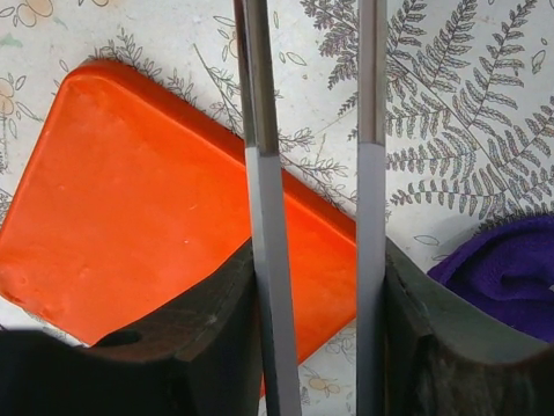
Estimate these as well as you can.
Operator: If the orange lid near (126, 223) were slid sideways to the farther side edge of the photo, which edge would it reach, left or right?
A) right B) left
Robot: A) right
Operator: Fill the blank with left or right so the sentence is incorrect for the camera view: 'The gripper is not to the ___ of the orange lid near (126, 223).'
A) right B) left
Robot: A) right
Operator: If the purple cloth near (501, 271) were pushed sideways toward the image's nearest edge, would it go left or right?
A) right B) left
Robot: A) right
